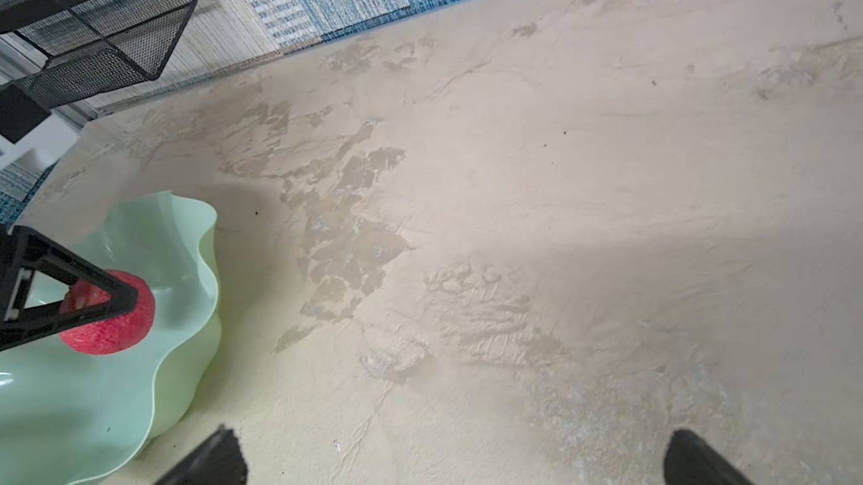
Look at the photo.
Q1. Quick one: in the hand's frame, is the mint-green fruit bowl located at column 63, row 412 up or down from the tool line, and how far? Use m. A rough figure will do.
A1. Down: 0.19 meters

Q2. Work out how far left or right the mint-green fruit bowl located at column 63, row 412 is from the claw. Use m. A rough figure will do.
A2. Left: 0.30 meters

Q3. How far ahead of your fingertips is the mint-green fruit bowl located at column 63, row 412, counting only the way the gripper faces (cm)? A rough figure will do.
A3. 18 centimeters

